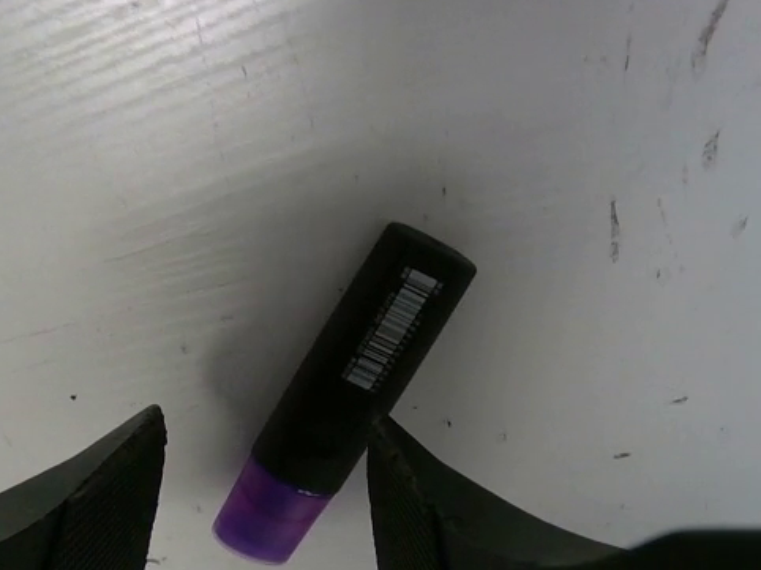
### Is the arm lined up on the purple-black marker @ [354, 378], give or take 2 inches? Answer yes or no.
Yes

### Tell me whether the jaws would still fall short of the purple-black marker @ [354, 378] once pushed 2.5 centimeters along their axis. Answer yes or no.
No

